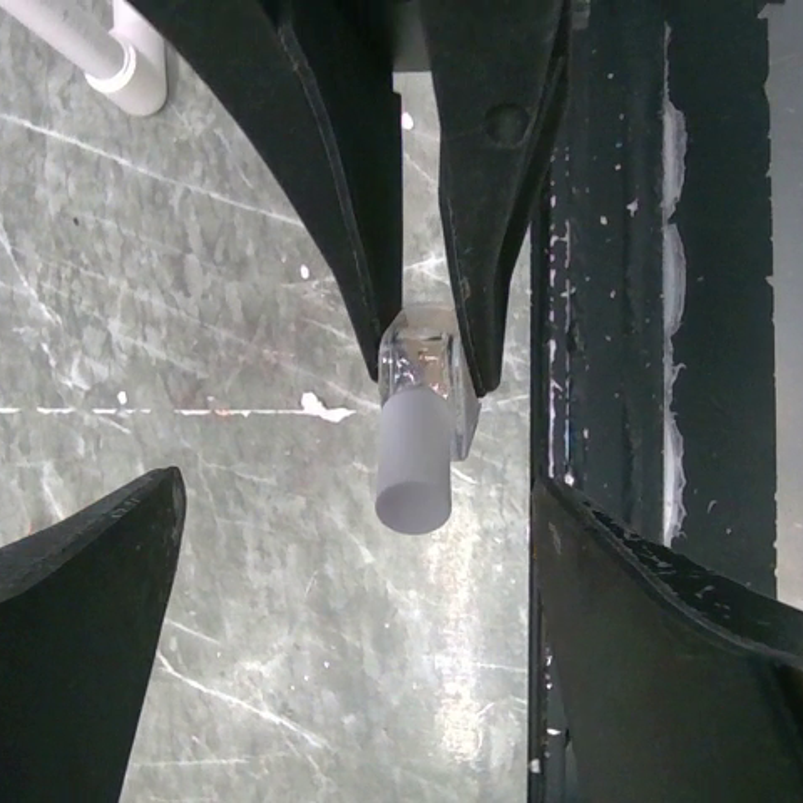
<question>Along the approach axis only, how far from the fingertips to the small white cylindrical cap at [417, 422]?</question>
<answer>13 mm</answer>
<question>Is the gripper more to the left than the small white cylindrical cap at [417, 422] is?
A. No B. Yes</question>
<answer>B</answer>
